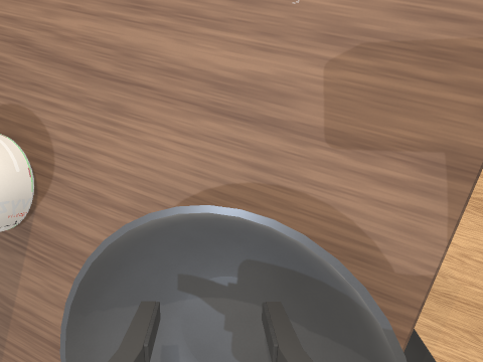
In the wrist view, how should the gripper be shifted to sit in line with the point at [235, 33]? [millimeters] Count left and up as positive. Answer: -13, 130
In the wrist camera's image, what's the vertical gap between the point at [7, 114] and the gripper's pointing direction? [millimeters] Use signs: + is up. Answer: 90
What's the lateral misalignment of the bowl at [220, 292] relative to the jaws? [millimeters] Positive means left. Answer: -5
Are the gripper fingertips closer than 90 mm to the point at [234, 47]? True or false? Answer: False.
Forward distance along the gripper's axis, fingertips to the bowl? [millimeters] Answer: 20
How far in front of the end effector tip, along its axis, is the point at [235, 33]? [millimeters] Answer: 44
